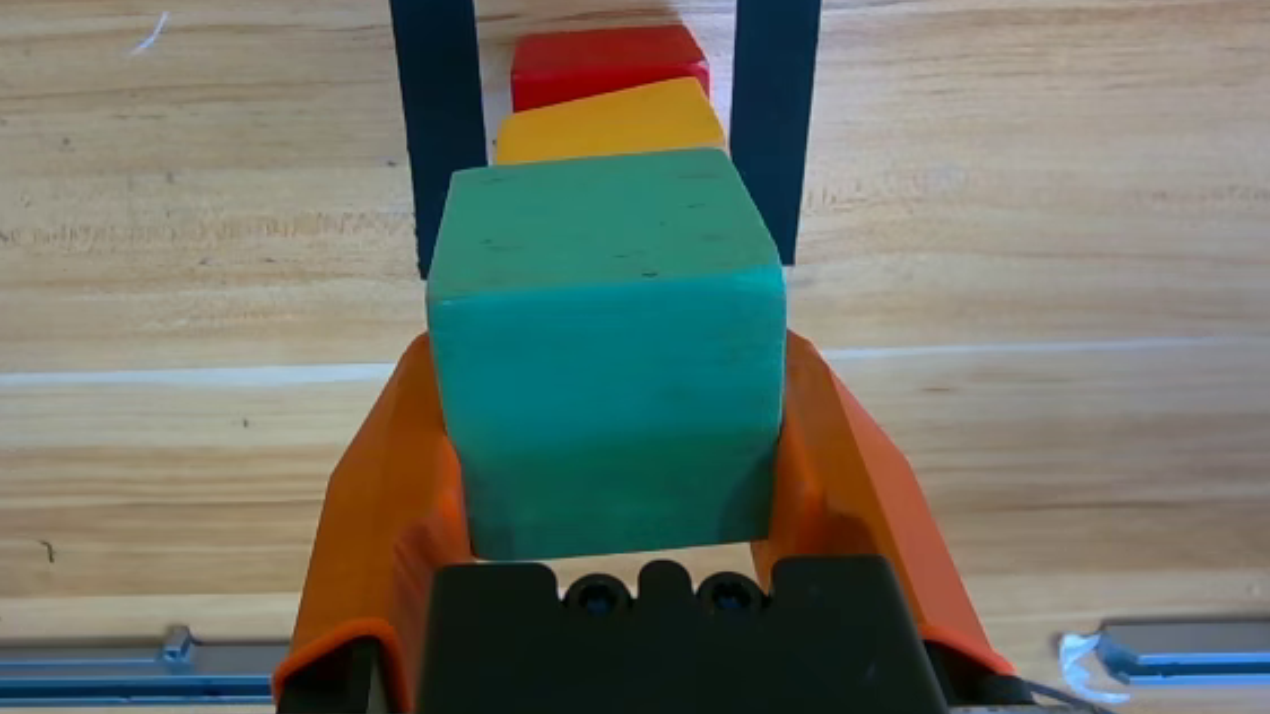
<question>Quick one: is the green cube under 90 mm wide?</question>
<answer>yes</answer>
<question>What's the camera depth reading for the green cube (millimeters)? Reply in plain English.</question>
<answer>Approximately 110 mm.</answer>
